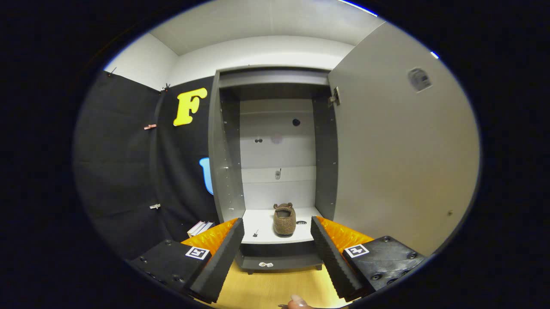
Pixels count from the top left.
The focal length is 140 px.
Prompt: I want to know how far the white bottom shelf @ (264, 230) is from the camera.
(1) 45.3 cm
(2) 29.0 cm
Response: (1)

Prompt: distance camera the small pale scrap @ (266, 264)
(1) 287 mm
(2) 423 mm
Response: (2)

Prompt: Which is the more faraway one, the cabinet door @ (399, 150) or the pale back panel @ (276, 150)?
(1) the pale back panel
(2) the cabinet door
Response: (1)

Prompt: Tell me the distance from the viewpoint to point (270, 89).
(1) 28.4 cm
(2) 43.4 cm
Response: (2)

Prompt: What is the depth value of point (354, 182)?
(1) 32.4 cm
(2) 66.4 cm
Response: (1)

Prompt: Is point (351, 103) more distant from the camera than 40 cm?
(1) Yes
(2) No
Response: (2)

